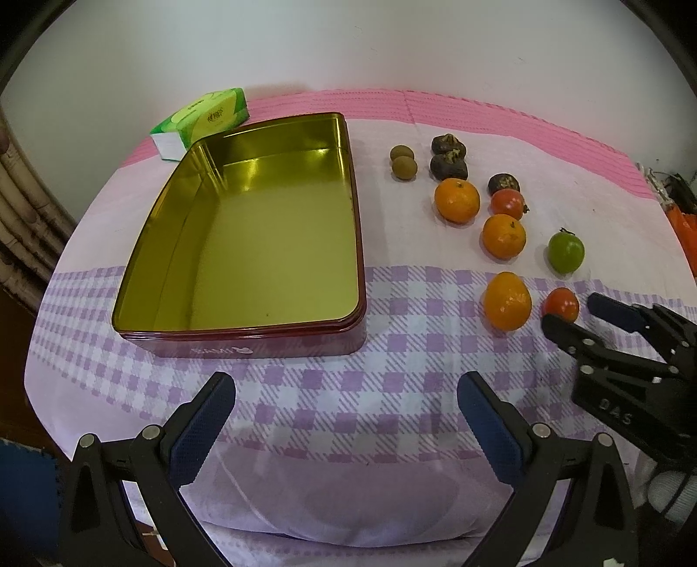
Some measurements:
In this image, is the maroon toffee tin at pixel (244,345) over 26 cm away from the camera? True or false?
False

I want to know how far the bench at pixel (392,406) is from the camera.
14.9 cm

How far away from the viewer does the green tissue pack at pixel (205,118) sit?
27.2 cm

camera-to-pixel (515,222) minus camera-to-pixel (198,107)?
-8.8 cm

